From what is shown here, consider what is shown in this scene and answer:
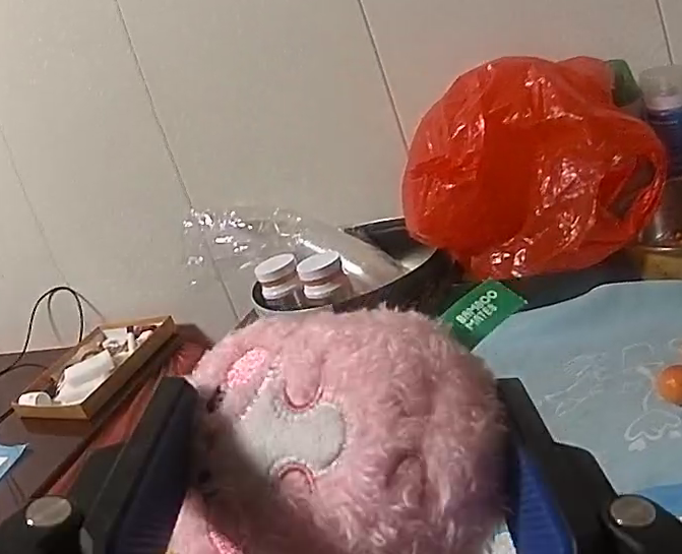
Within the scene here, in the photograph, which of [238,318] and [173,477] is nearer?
[173,477]

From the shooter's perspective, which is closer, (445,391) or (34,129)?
(445,391)

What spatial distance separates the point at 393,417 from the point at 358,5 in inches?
31.81

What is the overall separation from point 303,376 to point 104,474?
0.041 m

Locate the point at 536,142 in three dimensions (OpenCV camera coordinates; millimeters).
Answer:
(196, -132, 596)

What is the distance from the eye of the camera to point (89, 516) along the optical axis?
7.6 centimetres

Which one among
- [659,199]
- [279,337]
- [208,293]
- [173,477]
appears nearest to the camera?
[173,477]

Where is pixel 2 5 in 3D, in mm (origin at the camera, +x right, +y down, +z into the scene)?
(-651, -506, 989)

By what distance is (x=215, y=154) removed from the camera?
985 mm

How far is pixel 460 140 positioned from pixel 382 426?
0.558 meters

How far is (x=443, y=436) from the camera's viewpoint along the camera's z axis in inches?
4.02

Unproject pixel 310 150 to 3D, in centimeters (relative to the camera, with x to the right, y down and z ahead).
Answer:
(-4.6, -18.9, 93.1)

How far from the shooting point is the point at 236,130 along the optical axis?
95.6 cm

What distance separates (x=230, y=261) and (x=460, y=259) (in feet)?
1.308

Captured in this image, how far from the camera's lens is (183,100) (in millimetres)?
961

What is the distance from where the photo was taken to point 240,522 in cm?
10.5

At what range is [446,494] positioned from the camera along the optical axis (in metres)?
0.097

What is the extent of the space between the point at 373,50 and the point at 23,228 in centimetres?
85.1

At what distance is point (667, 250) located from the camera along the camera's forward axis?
0.549 metres

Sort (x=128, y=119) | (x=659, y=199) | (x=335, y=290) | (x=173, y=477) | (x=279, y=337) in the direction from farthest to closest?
(x=128, y=119) > (x=335, y=290) > (x=659, y=199) > (x=279, y=337) > (x=173, y=477)

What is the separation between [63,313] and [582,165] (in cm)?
112.2

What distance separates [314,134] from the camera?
0.918 metres
